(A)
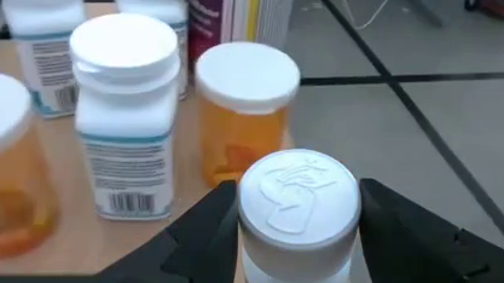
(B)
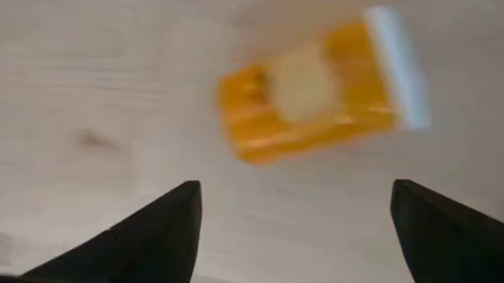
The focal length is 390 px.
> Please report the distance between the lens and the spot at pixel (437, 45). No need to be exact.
15 centimeters
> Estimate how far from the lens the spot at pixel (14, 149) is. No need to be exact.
20 centimeters
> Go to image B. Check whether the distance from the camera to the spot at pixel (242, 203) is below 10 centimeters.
No
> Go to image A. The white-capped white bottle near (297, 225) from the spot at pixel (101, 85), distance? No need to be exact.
10 centimeters
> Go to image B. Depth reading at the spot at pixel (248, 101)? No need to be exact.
14 centimeters
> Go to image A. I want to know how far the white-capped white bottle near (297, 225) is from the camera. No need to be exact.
10 centimeters
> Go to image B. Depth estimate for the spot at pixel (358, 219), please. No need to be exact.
20 centimeters
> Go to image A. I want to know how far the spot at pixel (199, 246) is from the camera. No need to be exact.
7 centimeters
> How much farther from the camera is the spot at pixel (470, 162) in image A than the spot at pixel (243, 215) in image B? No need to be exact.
154 centimeters
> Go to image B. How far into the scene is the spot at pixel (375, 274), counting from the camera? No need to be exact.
21 centimeters
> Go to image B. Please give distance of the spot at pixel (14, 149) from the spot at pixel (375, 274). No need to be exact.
20 centimeters
